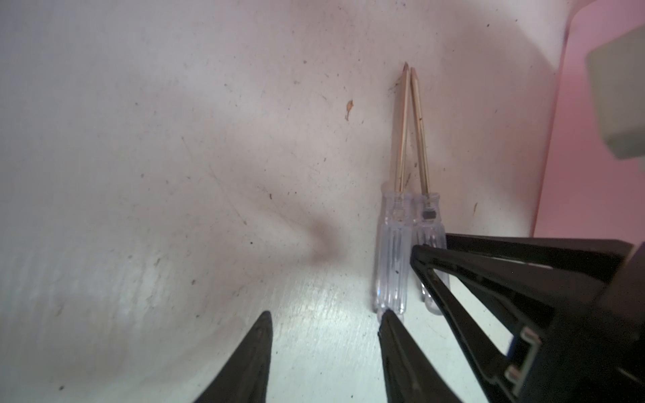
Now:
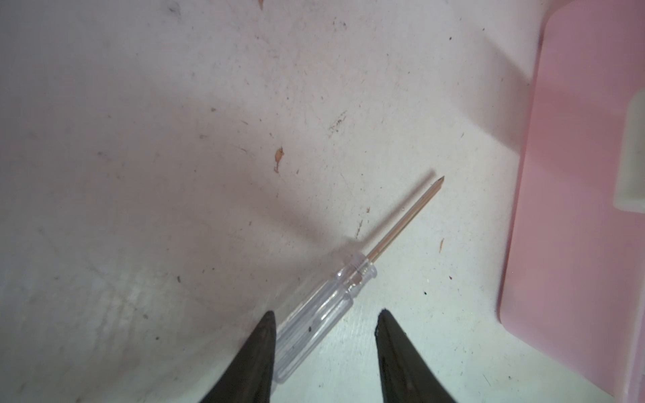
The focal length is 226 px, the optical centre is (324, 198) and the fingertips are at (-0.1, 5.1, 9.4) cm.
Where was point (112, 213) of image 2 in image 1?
[229, 133]
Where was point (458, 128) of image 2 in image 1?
[493, 103]
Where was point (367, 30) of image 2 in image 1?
[421, 11]
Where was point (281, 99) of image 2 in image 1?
[354, 60]
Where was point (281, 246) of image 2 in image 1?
[346, 183]
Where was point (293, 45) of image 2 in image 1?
[365, 17]
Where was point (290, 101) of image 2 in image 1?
[360, 63]
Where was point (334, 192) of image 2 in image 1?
[389, 144]
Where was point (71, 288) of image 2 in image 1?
[197, 188]
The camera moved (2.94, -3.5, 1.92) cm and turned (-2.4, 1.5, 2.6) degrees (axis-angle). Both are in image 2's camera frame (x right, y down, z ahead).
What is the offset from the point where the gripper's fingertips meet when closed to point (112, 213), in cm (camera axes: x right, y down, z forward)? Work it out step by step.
Match in image 1: (229, 133)
Lens distortion: small
Corrected for the turn = (229, 133) rotated by (2.4, -1.5, -2.6) degrees = (218, 126)
Shift in x = 218 - 112 = 106 px
Pixels from centre = 218 - 324 = -106 px
Depth = (focal length * move right - pixels from centre * move ahead) / shift = (226 * 2.94 - (-106) * 1.92) / 106 = (664.44 - (-203.52)) / 106 = 867.96 / 106 = 8.2 cm
Right of the camera = (x - centre x) * depth / focal length = (112 - 324) * 8.2 / 226 = -7.7 cm
Down from the camera = (y - centre y) * depth / focal length = (213 - 198) * 8.2 / 226 = 0.5 cm
From the fingertips = (right, down, depth) - fingertips = (-7.7, 0.5, 8.2) - (-0.1, 5.1, 9.4) = (-7.6, -4.6, -1.2) cm
Between the fingers? no
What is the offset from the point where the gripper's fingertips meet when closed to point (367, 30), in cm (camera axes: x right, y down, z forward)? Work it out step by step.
Match in image 1: (421, 11)
Lens distortion: small
Corrected for the turn = (421, 11) rotated by (2.4, -1.5, -2.6) degrees = (409, -8)
Shift in x = 409 - 367 = 42 px
Pixels from centre = 409 - 324 = 85 px
Depth = (focal length * move right - pixels from centre * move ahead) / shift = (226 * 2.94 - 85 * 1.92) / 42 = (664.44 - 163.2) / 42 = 501.24 / 42 = 11.9 cm
Right of the camera ≈ 2.3 cm
Down from the camera ≈ -8.3 cm
From the fingertips = (right, down, depth) - fingertips = (2.3, -8.3, 11.9) - (-0.1, 5.1, 9.4) = (2.4, -13.4, 2.5) cm
Between the fingers? no
